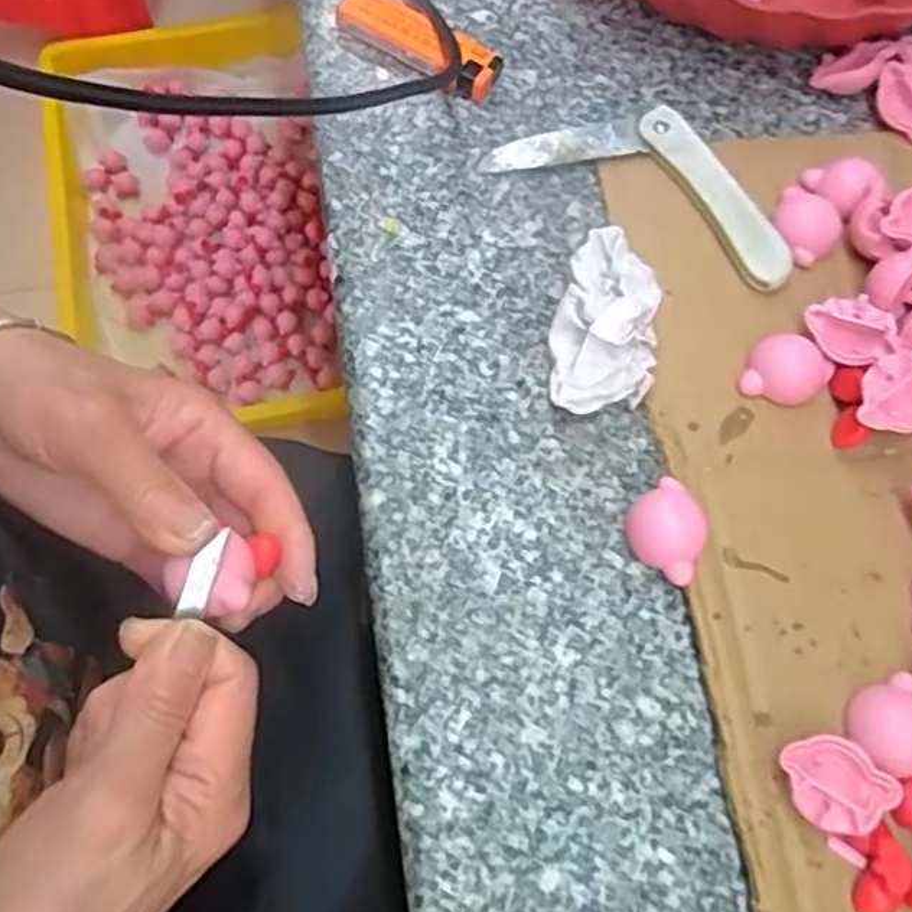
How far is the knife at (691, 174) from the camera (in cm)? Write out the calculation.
Edge pixels: (493, 149), (790, 278)
Real size across the view ≈ 14.2 cm
Size in the image = sqrt((790 - 493)^2 + (278 - 149)^2) = 324 px
Focal length ≈ 860 px
Depth = focal length * real size / size in the image = 860 * 14.2 / 324 = 37.7 cm
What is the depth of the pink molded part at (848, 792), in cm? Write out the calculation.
Edge pixels: (786, 745), (877, 826)
Real size across the view ≈ 4.0 cm
Size in the image = sqrt((877 - 786)^2 + (826 - 745)^2) = 122 px
Depth = focal length * real size / size in the image = 860 * 4.0 / 122 = 28.2 cm
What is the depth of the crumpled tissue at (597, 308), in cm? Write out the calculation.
Edge pixels: (611, 225), (593, 414)
Real size across the view ≈ 7.5 cm
Size in the image = sqrt((611 - 593)^2 + (414 - 225)^2) = 190 px
Depth = focal length * real size / size in the image = 860 * 7.5 / 190 = 33.9 cm
